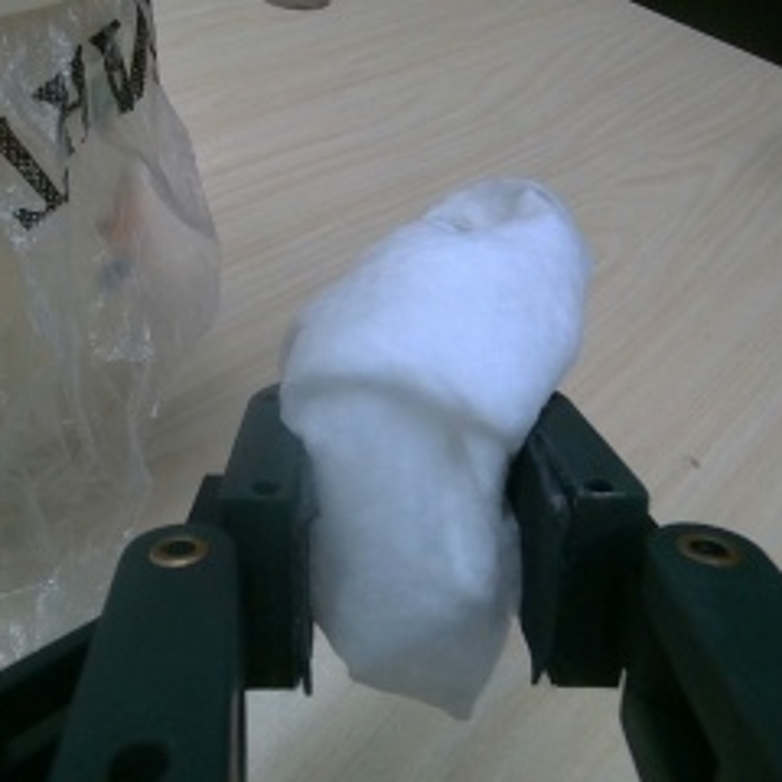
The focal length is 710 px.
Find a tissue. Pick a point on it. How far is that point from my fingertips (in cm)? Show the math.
Where the fingertips would meet: pixel (396, 438), depth ≈ 11.4 cm
Tissue: pixel (428, 353), depth ≈ 8.4 cm
Ahead = object depth − fingertip depth = 8.4 − 11.4 = -3.0 cm
Right of the fingertips ≈ 0.1 cm
Down from the fingertips ≈ -1.2 cm
Total distance = √(ahead² + right² + down²) = √((-3.0)² + 0.1² + (-1.2)²) = 3.2 cm
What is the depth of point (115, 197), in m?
0.15
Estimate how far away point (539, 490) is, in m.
0.08
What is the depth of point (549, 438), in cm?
8.7
